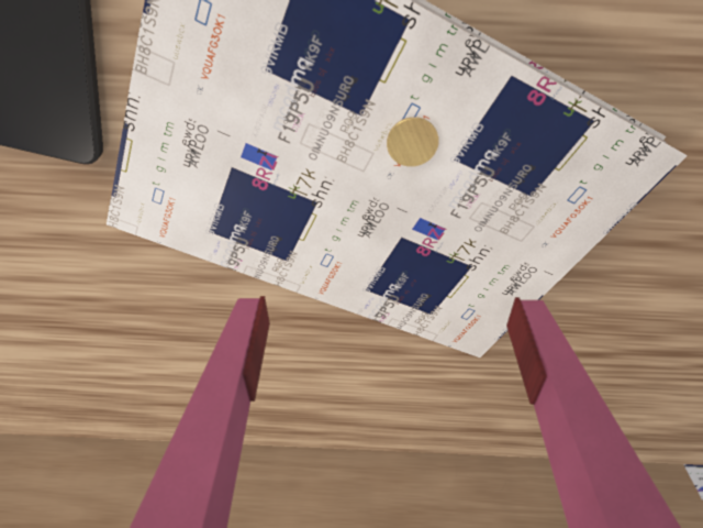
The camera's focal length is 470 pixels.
Depth estimate for the coin near 412,141, please. [m] Digits only.

0.217

Based on this photo, what's the distance between the spot at 547,259 and the spot at 334,68, in m? Digits only.

0.153

which of the book near 321,182 and the spot at 658,450 does the camera see from farther away

spot at 658,450

How far is the spot at 658,450 to the spot at 19,122, in m? Digits only.

0.531

What's the 3D distance the spot at 304,26 to the book near 321,182, in m? Digits only.

0.070

